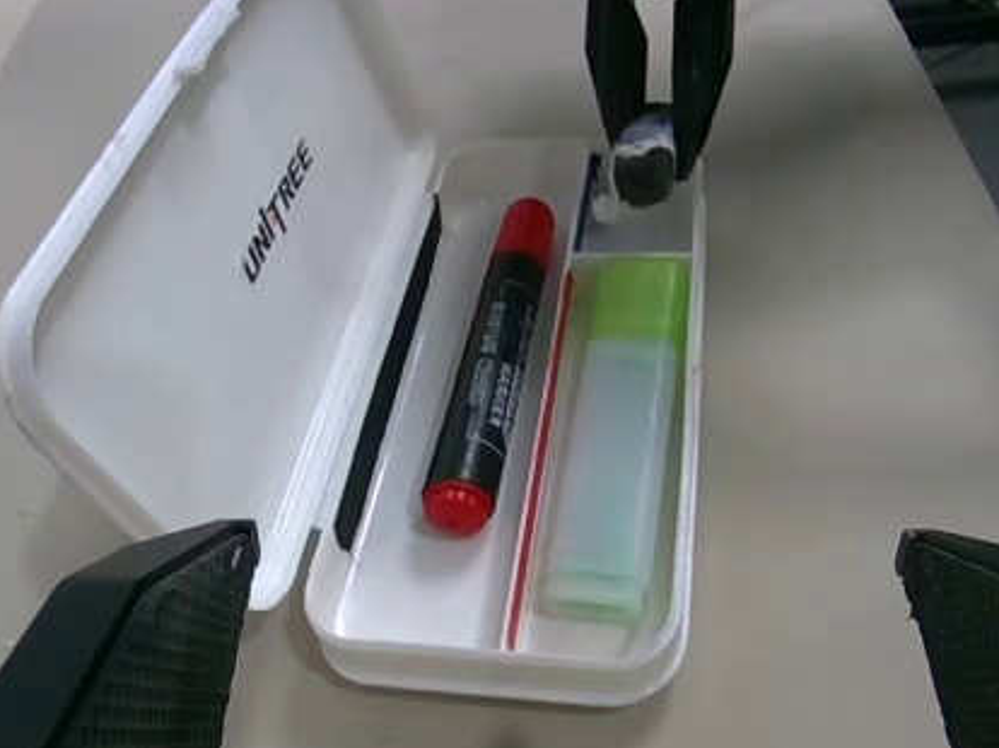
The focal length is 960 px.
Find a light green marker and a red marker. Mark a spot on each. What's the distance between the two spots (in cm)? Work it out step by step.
Light green marker: at (621, 435), depth ≈ 25.1 cm
Red marker: at (483, 372), depth ≈ 25.8 cm
Difference across the image ≈ 4.0 cm
Depth difference = 25.8 − 25.1 = 0.7 cm
Distance = √(difference across the image² + depth difference²) = √(4.0² + 0.7²) = 4.1 cm
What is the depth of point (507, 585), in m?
0.234
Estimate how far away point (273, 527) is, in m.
0.229
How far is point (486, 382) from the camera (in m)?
0.255
